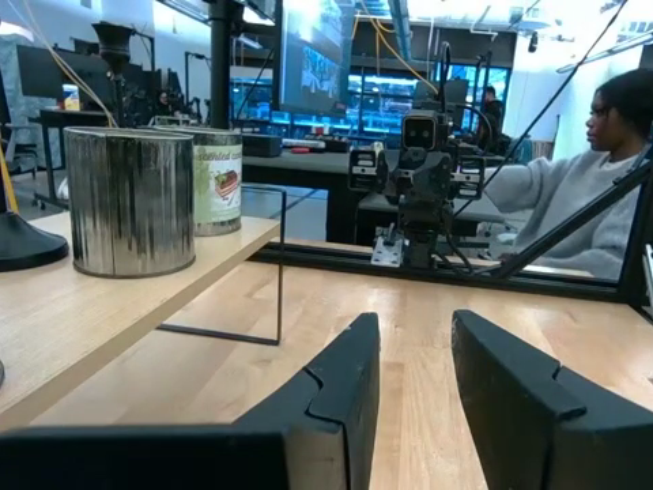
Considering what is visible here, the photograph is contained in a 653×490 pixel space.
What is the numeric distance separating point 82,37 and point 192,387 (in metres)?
5.073

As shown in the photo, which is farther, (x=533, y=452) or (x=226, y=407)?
(x=226, y=407)

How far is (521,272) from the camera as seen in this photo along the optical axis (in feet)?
2.530

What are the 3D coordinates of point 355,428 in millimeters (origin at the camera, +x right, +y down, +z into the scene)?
(4, 27, 65)

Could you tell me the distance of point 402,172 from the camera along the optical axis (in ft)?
2.016

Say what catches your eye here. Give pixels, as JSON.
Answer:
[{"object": "person", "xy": [599, 151]}]

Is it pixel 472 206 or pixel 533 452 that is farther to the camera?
pixel 472 206

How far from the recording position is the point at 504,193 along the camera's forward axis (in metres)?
1.110

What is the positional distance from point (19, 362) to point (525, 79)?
5294 mm

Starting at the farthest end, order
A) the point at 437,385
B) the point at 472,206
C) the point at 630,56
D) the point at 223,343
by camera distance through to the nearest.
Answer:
the point at 630,56, the point at 472,206, the point at 223,343, the point at 437,385

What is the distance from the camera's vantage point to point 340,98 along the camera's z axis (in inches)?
58.77

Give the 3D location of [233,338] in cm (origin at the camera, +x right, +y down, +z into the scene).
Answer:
(-10.8, 11.1, 53.3)

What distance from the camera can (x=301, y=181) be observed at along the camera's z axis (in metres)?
1.168

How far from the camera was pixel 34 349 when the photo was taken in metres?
0.207

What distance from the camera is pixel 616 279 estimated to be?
2.503 ft

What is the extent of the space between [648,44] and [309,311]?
210.86 inches

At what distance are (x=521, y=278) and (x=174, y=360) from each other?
0.574 m

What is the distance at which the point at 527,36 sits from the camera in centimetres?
449.1
